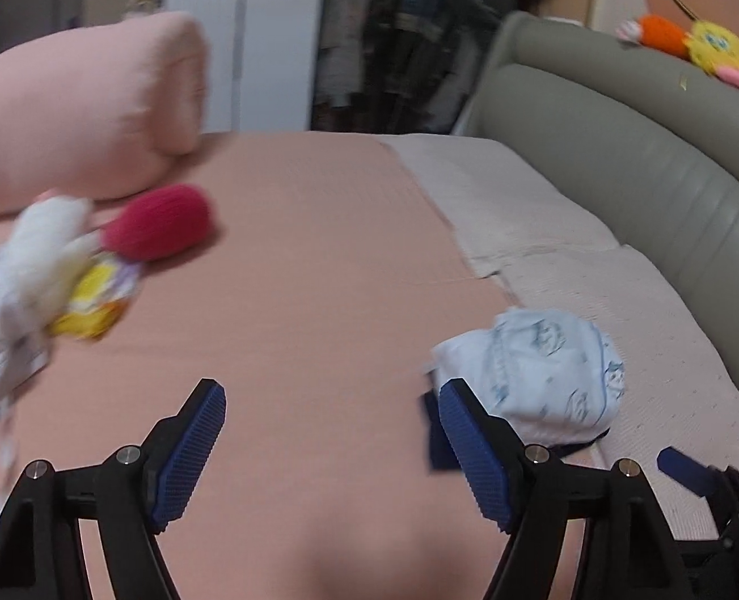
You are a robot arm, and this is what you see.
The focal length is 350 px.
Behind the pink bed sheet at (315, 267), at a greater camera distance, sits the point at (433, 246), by 107 millimetres.
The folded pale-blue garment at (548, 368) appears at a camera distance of 305 millimetres.
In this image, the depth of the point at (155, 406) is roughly 303 millimetres.
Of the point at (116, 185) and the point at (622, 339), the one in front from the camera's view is the point at (622, 339).
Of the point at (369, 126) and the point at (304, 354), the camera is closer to the point at (304, 354).
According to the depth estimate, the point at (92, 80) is 391 millimetres from the camera.
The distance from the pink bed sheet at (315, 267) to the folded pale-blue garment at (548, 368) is 355 millimetres.
